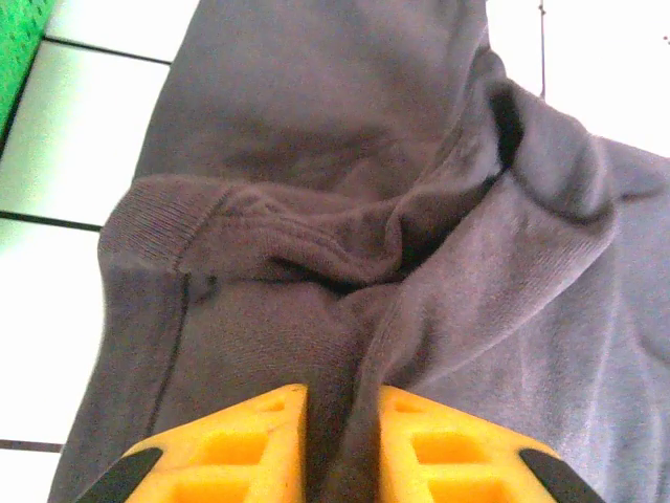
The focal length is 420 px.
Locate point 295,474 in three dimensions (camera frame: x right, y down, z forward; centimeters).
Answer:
(-0.6, 3.6, 6.7)

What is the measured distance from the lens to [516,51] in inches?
10.65

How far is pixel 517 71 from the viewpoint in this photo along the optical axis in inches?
10.52

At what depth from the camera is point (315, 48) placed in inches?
9.14

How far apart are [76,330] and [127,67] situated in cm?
14.1

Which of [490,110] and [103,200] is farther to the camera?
[103,200]

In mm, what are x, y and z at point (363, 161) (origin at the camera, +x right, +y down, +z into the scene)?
(16, -47, 213)

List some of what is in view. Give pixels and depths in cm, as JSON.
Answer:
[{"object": "grey cloth", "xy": [314, 157], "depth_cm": 21.1}]

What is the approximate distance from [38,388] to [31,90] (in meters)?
0.150

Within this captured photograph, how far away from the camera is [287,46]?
0.753ft

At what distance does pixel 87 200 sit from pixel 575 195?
8.38 inches

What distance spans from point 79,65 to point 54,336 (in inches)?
5.62

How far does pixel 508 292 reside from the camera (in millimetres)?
119

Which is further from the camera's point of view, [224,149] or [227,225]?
[224,149]

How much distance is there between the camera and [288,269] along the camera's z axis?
14.2cm

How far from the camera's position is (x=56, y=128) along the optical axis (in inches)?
8.29

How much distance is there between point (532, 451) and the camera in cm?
6.4

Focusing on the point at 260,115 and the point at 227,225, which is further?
the point at 260,115
